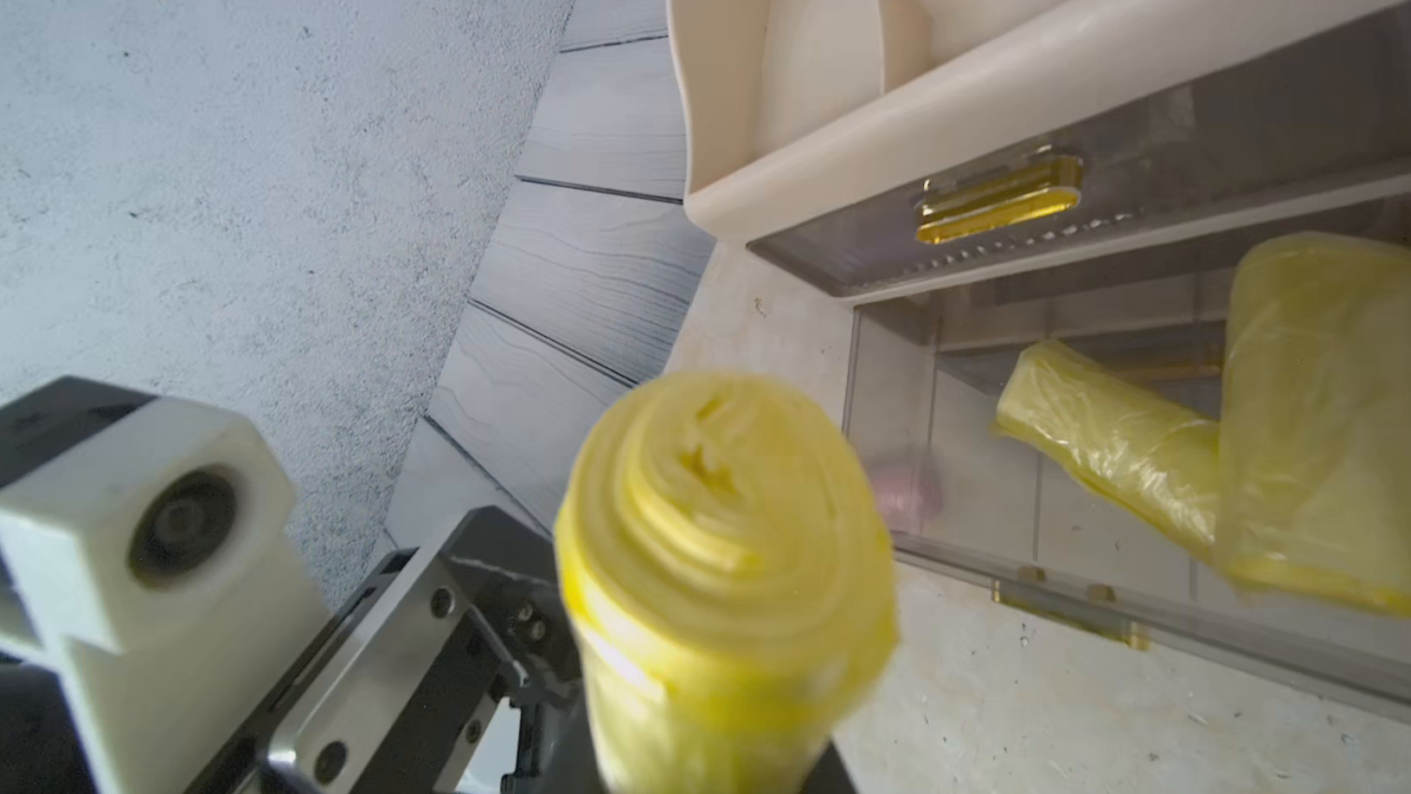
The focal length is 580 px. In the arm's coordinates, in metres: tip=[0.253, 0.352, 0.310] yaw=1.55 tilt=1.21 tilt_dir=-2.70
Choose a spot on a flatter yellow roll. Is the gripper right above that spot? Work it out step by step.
Flatter yellow roll: at (1329, 526)
Where the gripper would land: (1212, 670)
Error right in the image ≈ 0.066 m
Error up in the image ≈ 0.030 m
Image right, in the arm's axes = (cos(yaw), sin(yaw)) = (cos(1.55), sin(1.55)) = (0.021, 1.000)
Image up, in the arm's axes = (-sin(yaw), cos(yaw)) = (-1.000, 0.021)
Move = error right · image right + error up · image up = 0.066 · (0.021, 1.000) + 0.030 · (-1.000, 0.021) = (-0.029, 0.067) m
New position = tip + move = (0.253, 0.352) + (-0.029, 0.067) = (0.224, 0.419) m
Distance to move = √((-0.029)² + 0.067²) = 0.073 m
Lined up (within 0.02 m)? 0.073 ≥ 0.02, so no
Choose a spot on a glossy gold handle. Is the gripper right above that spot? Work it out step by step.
Glossy gold handle: at (1017, 197)
Where the gripper would land: (1212, 670)
Error right in the image ≈ 0.041 m (measured in the arm's xy plane; from this camera angle, the point appears left of the landing spot)
Error up in the image ≈ 0.112 m
Image right, in the arm's axes = (cos(yaw), sin(yaw)) = (cos(1.55), sin(1.55)) = (0.021, 1.000)
Image up, in the arm's axes = (-sin(yaw), cos(yaw)) = (-1.000, 0.021)
Move = error right · image right + error up · image up = 0.041 · (0.021, 1.000) + 0.112 · (-1.000, 0.021) = (-0.111, 0.043) m
New position = tip + move = (0.253, 0.352) + (-0.111, 0.043) = (0.142, 0.395) m
Distance to move = √((-0.111)² + 0.043²) = 0.119 m
Lined up (within 0.02 m)? 0.119 ≥ 0.02, so no
